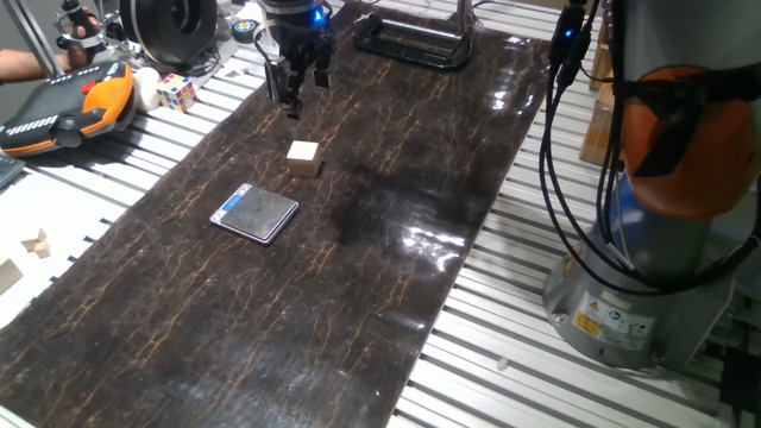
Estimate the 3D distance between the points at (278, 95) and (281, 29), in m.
0.091
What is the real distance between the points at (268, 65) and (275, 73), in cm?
1.3
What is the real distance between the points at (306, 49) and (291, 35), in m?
0.051
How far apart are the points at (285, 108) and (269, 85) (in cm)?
5.2
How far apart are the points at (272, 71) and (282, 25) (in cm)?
6.1
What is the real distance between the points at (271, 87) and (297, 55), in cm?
5.7
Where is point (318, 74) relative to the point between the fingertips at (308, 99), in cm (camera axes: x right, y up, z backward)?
1.3, 4.2, -1.3
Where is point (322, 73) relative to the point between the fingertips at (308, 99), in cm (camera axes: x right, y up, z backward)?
2.1, 4.2, -0.7
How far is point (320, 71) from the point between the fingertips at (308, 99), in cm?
4.8
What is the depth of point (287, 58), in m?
0.746
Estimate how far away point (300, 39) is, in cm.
72.8
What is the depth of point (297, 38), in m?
0.726
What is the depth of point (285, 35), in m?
0.724
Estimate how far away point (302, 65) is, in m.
0.767
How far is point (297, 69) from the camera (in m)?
0.767
